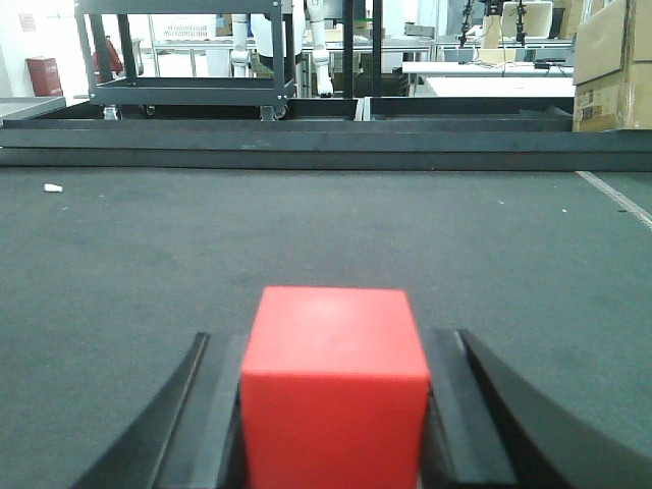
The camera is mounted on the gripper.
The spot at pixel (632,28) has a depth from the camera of 88.1 centimetres.
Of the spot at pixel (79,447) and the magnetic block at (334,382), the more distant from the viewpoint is the spot at pixel (79,447).
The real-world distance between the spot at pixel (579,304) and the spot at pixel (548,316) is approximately 4.8 centimetres.
